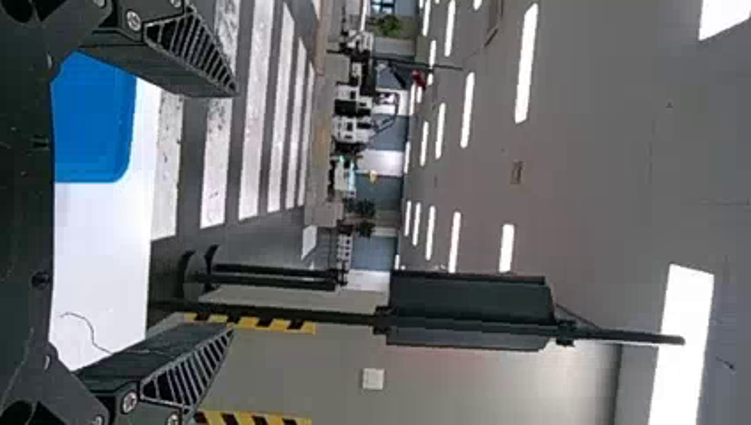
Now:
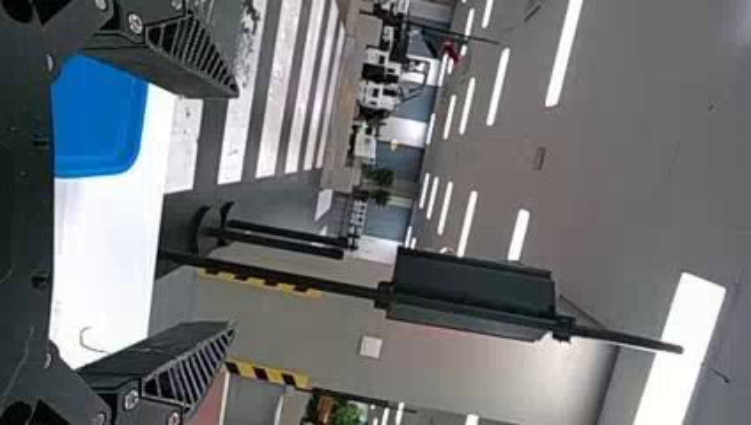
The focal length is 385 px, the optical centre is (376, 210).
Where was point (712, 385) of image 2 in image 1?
[718, 373]
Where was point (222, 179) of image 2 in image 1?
[205, 223]
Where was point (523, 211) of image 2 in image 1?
[508, 226]
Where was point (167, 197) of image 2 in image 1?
[153, 243]
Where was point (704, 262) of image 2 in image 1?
[688, 253]
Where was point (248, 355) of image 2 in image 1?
[247, 404]
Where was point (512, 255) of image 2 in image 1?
[503, 270]
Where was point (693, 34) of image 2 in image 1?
[641, 42]
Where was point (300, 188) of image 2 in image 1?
[284, 226]
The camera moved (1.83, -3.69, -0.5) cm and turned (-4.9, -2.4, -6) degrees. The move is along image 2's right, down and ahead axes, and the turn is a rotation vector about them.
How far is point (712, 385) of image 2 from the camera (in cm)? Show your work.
In image 1: (718, 373)
Lens distortion: small
Corrected for the turn = (718, 373) rotated by (4.9, 2.4, 6) degrees = (717, 376)
Shift in y = 376 - 385 = -9 px, too small to triangulate
Depth by eye ~ 170.5 cm
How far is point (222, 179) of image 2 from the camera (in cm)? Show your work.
In image 1: (205, 223)
Lens distortion: small
Corrected for the turn = (205, 223) rotated by (4.9, 2.4, 6) degrees = (225, 173)
Shift in y = 173 - 179 = -6 px, too small to triangulate
Depth by eye ~ 244.2 cm
